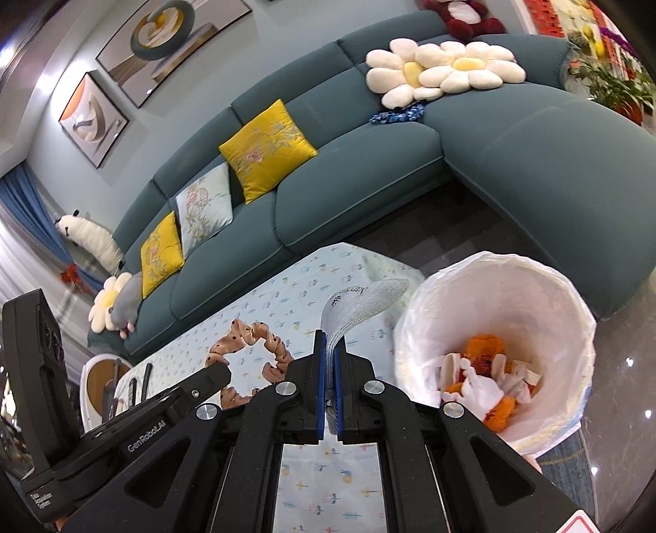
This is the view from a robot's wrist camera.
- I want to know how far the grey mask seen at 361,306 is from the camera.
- 12.0 cm
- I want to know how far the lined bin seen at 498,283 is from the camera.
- 31.2 cm
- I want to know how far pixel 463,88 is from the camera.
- 75.9 cm
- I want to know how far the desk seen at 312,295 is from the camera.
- 48.6 cm
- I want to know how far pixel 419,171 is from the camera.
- 79.9 cm
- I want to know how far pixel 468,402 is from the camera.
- 31.2 cm
